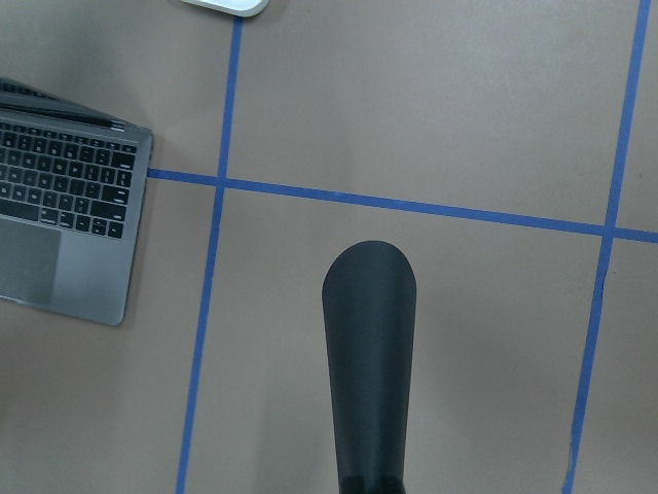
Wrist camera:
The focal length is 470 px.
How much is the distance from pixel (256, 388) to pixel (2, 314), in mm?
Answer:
308mm
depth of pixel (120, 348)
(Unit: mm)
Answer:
526mm
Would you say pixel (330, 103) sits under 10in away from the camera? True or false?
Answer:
false
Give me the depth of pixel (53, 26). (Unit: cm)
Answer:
52.8cm
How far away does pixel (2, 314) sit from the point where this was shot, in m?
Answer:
0.542m
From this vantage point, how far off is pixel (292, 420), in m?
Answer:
0.503m
